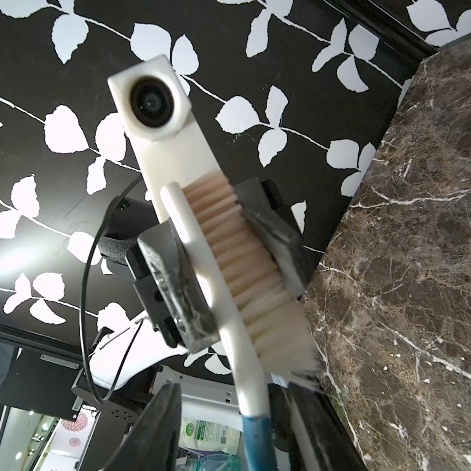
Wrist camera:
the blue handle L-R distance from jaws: 0.008 m right
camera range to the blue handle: 0.082 m
